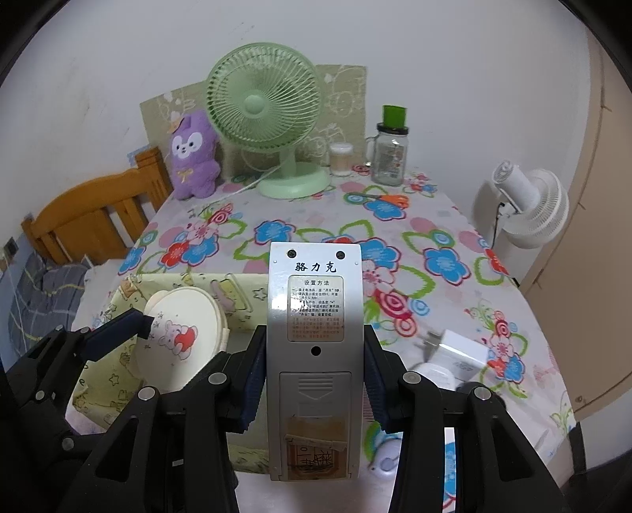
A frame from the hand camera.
Prompt: What's the camera depth reading for the spot at x=270, y=161?
A: 599 mm
B: 389 mm
Response: A

Prompt: Quick one: depth of the spot at x=455, y=320?
A: 268 mm
B: 566 mm
C: 390 mm
Response: A

Prompt: Determine whether the spot at x=349, y=205 or the spot at x=195, y=362 is closer to the camera.
A: the spot at x=349, y=205
B: the spot at x=195, y=362
Response: B

Prompt: What's the camera depth reading for the spot at x=155, y=197?
A: 262 mm
B: 120 mm
C: 55 mm
D: 574 mm
Response: D

Prompt: Tell me the distance from the viewpoint to the spot at x=355, y=351.
A: 168 mm
B: 101 mm
C: 61 mm
Response: B

